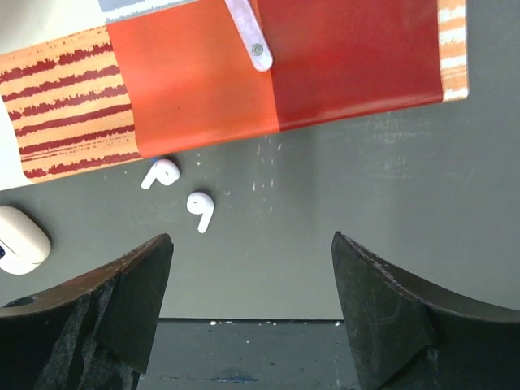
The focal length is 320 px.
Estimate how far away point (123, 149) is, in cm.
20.6
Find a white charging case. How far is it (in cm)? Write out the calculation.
Position in the image: (24, 244)
Edge pixels: (25, 215), (25, 273)
Size in pixels = 273 - 215 = 58 px
Physical size: about 4.6 cm
Depth = focal length * physical size / size in pixels = 320 * 4.6 / 58 = 25.4 cm
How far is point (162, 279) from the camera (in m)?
0.132
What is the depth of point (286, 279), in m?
0.244
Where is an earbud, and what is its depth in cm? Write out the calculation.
Position in the image: (199, 205)
Edge pixels: (194, 192), (209, 223)
Size in pixels = sqrt((209 - 194)^2 + (223 - 192)^2) = 34 px
Physical size: about 2.5 cm
Depth = focal length * physical size / size in pixels = 320 * 2.5 / 34 = 23.5 cm
